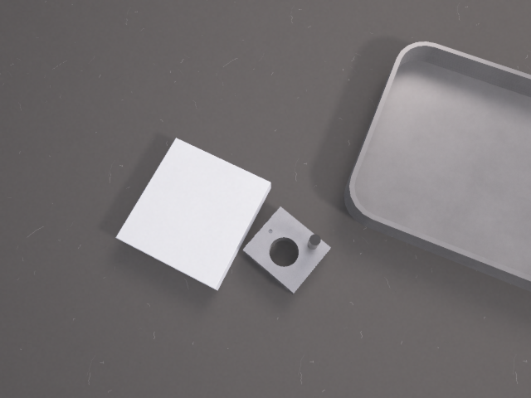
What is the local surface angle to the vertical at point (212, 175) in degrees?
90 deg
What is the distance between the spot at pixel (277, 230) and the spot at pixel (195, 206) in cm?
10.5 centimetres
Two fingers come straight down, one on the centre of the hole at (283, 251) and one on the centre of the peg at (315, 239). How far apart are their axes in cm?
3.6 centimetres
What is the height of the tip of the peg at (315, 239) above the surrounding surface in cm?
3.0 centimetres
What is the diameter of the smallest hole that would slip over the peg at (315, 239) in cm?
1.3 centimetres
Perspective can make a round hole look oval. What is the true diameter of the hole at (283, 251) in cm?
3.5 centimetres
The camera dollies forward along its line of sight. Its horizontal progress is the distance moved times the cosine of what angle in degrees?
74 deg
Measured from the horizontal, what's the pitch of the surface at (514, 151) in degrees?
0 deg
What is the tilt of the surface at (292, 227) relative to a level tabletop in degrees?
0 deg
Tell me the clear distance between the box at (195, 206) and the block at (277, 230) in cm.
0.7 centimetres
